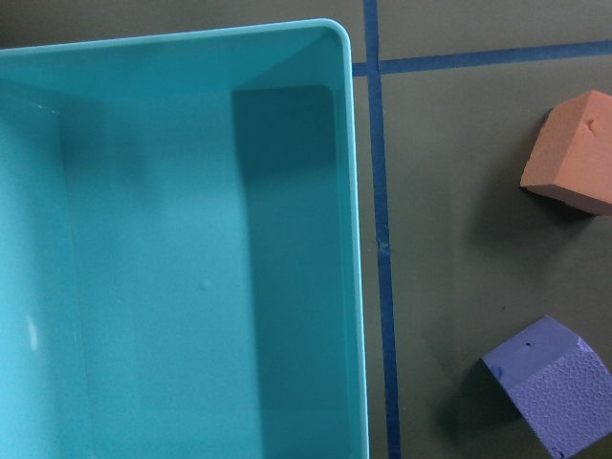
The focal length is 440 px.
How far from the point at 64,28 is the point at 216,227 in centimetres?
19.6

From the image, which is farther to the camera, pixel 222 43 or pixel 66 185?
pixel 66 185

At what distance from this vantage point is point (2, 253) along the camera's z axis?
0.990ft

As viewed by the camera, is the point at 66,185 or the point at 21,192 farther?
the point at 66,185

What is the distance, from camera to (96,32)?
13.62 inches

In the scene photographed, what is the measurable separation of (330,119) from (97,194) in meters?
0.195

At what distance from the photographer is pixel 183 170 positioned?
34.9cm

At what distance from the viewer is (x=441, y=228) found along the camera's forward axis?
339 millimetres

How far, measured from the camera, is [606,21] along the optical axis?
31.5cm

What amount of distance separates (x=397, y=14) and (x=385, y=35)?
0.017 metres

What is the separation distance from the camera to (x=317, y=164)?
1.119ft

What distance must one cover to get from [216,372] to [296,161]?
0.600ft

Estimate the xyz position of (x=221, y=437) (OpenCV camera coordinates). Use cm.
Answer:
(-7.1, 17.0, 36.9)

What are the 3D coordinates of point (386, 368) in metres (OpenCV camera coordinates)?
(0.064, 0.108, 0.353)

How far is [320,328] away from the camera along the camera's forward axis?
0.353 meters

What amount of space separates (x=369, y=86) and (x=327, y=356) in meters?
0.212

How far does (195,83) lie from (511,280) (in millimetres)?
277

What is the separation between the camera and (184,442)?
372 mm

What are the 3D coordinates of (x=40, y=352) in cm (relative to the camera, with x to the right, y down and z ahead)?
(-20.1, 9.1, 33.5)

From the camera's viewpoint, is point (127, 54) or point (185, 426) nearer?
point (127, 54)

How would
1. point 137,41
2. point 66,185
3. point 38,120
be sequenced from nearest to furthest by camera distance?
point 137,41 → point 38,120 → point 66,185

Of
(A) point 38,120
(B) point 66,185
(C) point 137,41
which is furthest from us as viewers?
(B) point 66,185

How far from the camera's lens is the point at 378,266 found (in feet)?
1.134
